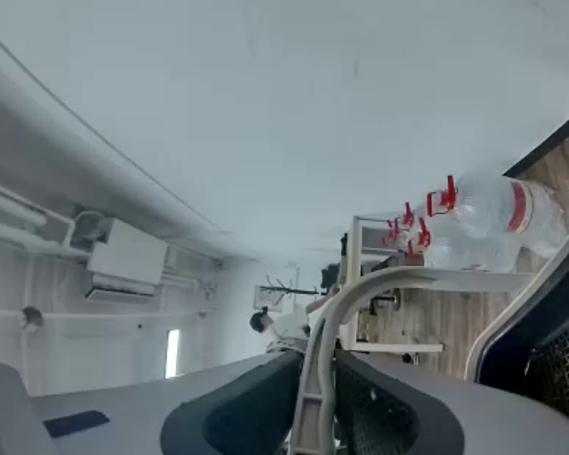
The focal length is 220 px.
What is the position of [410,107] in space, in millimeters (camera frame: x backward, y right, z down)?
(-508, 328, -331)

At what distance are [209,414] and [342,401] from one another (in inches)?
2.42

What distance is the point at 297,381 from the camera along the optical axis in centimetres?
9.4

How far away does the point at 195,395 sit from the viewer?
62 mm

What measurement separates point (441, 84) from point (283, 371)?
25.95 inches

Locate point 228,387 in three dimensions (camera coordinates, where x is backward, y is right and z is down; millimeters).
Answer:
(-68, -21, 57)

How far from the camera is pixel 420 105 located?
50.0cm

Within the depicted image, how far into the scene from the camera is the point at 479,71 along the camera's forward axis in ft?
1.167

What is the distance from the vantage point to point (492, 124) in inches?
19.48

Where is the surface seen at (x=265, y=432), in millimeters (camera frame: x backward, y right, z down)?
(-69, -10, 81)

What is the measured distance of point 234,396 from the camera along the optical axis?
0.205ft

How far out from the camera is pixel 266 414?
0.073 m

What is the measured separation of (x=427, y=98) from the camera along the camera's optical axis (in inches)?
18.61

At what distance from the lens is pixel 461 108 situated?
480mm
